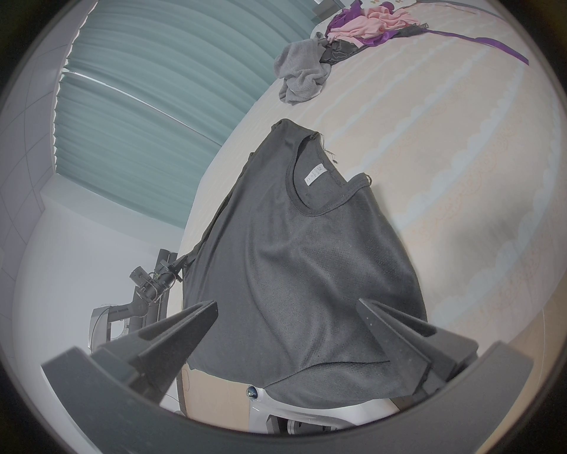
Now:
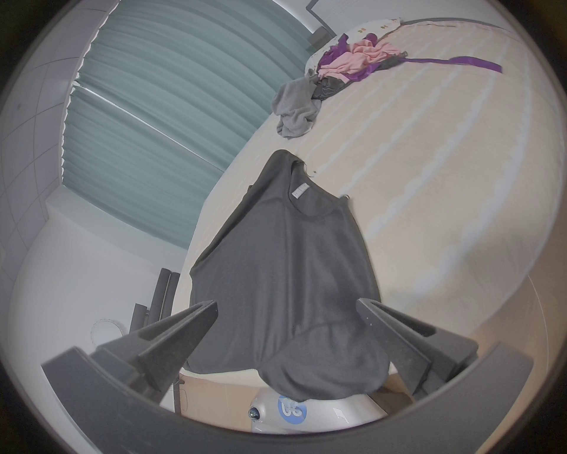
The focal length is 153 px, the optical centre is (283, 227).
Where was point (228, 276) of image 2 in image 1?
[222, 260]
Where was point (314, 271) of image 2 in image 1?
[332, 262]
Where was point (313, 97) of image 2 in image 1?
[321, 61]
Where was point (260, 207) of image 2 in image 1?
[260, 181]
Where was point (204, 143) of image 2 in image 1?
[200, 117]
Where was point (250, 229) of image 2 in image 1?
[248, 206]
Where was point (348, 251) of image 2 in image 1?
[382, 238]
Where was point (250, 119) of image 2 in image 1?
[249, 91]
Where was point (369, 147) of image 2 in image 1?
[399, 109]
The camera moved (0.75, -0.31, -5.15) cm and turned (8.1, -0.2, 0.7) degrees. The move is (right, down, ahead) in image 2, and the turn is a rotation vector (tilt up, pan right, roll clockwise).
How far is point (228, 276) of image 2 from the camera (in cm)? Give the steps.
In image 1: (222, 260)
Lens distortion: small
Without the rotation = (222, 260) rotated by (-8.1, 0.2, -0.7) degrees = (221, 284)
Disparity in y = 284 - 276 = 8 px, too small to triangulate
Estimated depth ≈ 33.8 cm
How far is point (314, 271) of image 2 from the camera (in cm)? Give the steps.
In image 1: (332, 262)
Lens distortion: small
Without the rotation = (332, 262) rotated by (-8.1, 0.2, -0.7) degrees = (335, 285)
Disparity in x = 335 - 314 = 21 px
Pixels from centre = 335 - 283 = 52 px
Depth = (focal length * move right - pixels from centre * move ahead) / disparity = (153 * 0.75 - 52 * (-5.15)) / 21 = (114.75 - (-267.8)) / 21 = 382.55 / 21 = 18.2 cm
